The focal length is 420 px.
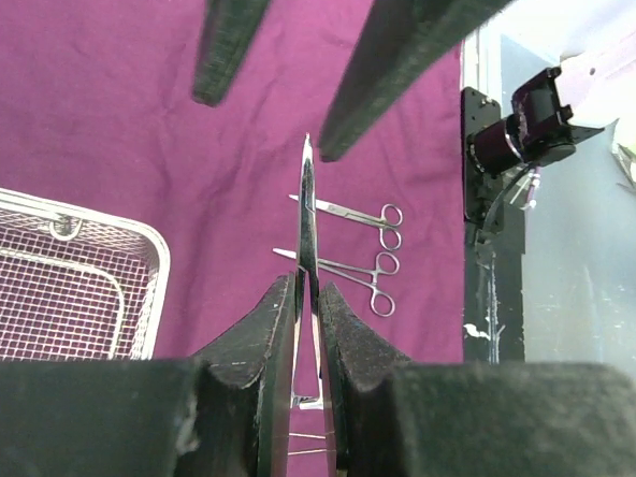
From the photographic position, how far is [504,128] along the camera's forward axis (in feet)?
1.644

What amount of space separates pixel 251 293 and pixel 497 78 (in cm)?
50.8

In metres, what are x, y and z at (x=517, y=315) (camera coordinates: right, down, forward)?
(0.245, 0.095, 0.521)

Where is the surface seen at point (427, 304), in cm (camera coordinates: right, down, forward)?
(11.7, 7.1, 45.4)

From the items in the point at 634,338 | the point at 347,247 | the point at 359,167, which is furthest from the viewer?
the point at 634,338

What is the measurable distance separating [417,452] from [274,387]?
5.4 cm

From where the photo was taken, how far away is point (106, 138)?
0.338 m

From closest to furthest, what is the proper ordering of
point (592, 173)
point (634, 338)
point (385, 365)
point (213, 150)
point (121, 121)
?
point (385, 365)
point (121, 121)
point (213, 150)
point (634, 338)
point (592, 173)

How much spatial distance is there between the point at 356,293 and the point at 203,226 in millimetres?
161

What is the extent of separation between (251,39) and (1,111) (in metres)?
0.304

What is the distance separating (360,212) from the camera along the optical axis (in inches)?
17.40

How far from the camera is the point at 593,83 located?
391mm

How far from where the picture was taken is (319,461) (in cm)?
35.6

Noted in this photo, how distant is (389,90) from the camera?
0.388 feet

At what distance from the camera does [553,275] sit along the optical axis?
22.68 inches

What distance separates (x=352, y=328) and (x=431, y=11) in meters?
0.083

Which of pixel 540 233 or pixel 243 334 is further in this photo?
pixel 540 233

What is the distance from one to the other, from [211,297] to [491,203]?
0.377 meters

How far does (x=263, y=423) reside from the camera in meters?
0.066

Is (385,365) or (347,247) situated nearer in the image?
(385,365)

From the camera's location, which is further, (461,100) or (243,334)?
(461,100)

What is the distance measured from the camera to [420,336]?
1.441ft

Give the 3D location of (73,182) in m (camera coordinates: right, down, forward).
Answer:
(-0.189, -0.043, 0.319)
